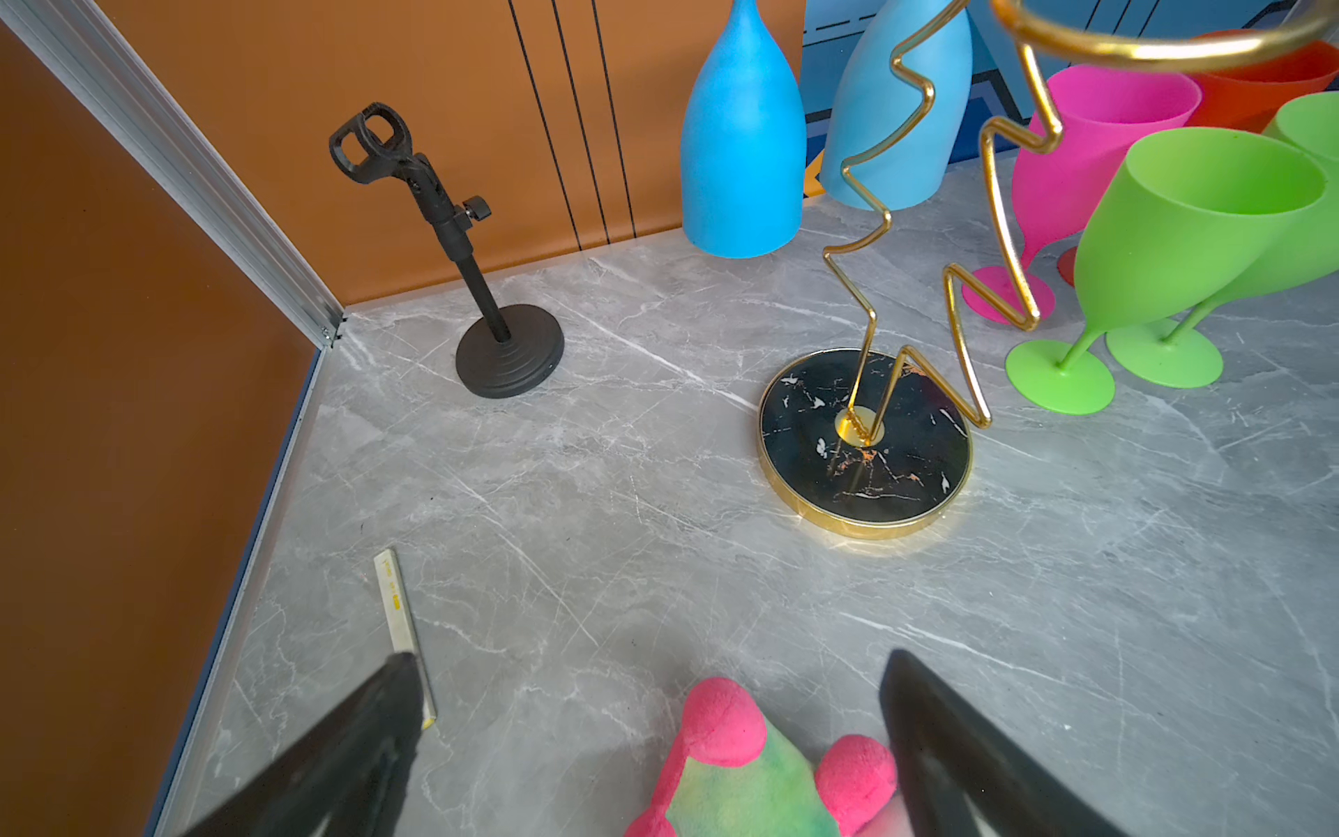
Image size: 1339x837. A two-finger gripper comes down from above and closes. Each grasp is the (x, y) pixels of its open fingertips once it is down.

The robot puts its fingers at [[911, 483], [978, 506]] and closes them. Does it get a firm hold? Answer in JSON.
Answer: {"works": false, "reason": "finger_hits_object"}

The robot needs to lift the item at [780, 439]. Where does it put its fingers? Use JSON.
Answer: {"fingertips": [[934, 156], [1033, 121]]}

